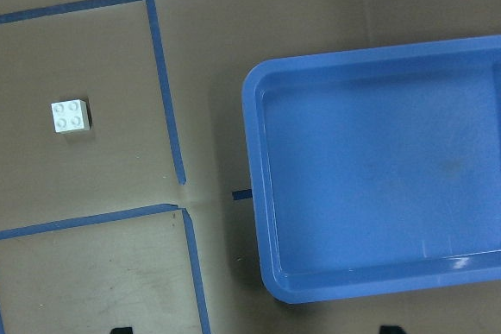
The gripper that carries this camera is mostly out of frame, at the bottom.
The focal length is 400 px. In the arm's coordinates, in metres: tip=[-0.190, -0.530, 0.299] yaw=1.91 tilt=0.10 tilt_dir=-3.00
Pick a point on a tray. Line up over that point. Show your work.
Tray: pixel (379, 169)
Where the gripper would land: (235, 232)
Error right in the picture ≈ 0.168 m
Error up in the picture ≈ 0.069 m
Picture right, in the arm's axes = (cos(yaw), sin(yaw)) = (cos(1.91), sin(1.91)) = (-0.333, 0.943)
Picture up, in the arm's axes = (-sin(yaw), cos(yaw)) = (-0.943, -0.333)
Move = error right × picture right + error up × picture up = 0.168 × (-0.333, 0.943) + 0.069 × (-0.943, -0.333) = (-0.121, 0.135) m
New position = tip + move = (-0.190, -0.530) + (-0.121, 0.135) = (-0.311, -0.395) m
Distance to move = √((-0.121)² + 0.135²) = 0.181 m
Already lined up (within 0.02 m)? 0.181 ≥ 0.02, so no
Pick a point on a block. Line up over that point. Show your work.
Block: pixel (70, 115)
Where the gripper would land: (235, 232)
Error right in the picture ≈ -0.179 m
Error up in the picture ≈ 0.135 m
Picture right, in the arm's axes = (cos(yaw), sin(yaw)) = (cos(1.91), sin(1.91)) = (-0.333, 0.943)
Picture up, in the arm's axes = (-sin(yaw), cos(yaw)) = (-0.943, -0.333)
Move = error right × picture right + error up × picture up = -0.179 × (-0.333, 0.943) + 0.135 × (-0.943, -0.333) = (-0.068, -0.214) m
New position = tip + move = (-0.190, -0.530) + (-0.068, -0.214) = (-0.258, -0.744) m
Distance to move = √((-0.068)² + (-0.214)²) = 0.225 m
Already lined up (within 0.02 m)? 0.225 ≥ 0.02, so no
